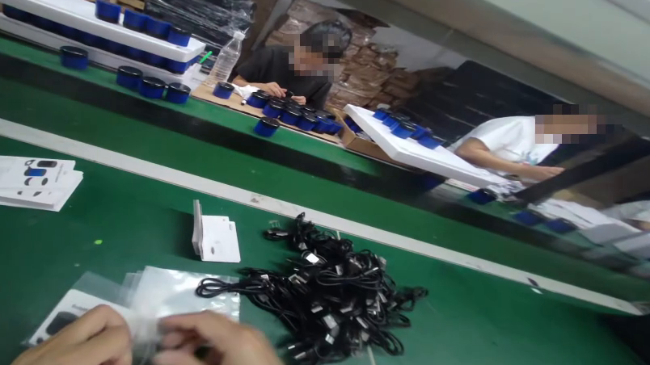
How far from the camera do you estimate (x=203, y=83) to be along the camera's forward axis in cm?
75.2

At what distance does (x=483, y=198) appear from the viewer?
1.220 m

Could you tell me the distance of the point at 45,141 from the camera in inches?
10.17

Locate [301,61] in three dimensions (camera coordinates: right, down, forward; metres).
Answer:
(-0.076, -0.608, 0.926)

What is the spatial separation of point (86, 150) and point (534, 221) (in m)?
1.545

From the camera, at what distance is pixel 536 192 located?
138.7cm

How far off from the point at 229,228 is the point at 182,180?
124 millimetres

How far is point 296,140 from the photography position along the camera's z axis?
2.438ft

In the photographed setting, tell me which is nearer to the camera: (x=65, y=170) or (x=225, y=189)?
(x=65, y=170)

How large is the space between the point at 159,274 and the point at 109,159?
0.235 meters

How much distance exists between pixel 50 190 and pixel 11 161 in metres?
0.077

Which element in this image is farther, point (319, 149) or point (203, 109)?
point (319, 149)

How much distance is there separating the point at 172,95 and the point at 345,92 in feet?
13.613

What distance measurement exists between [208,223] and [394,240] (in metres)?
0.373

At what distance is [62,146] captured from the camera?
0.271m

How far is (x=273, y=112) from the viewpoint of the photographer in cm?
78.6

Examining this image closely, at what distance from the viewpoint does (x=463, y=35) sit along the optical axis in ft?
2.020

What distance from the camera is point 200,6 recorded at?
69.33 inches

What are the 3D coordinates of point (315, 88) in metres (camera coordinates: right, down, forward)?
(-0.037, -0.555, 1.131)

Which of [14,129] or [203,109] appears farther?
[203,109]

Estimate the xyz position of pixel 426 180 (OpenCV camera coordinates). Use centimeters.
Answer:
(31.4, -1.6, 101.1)
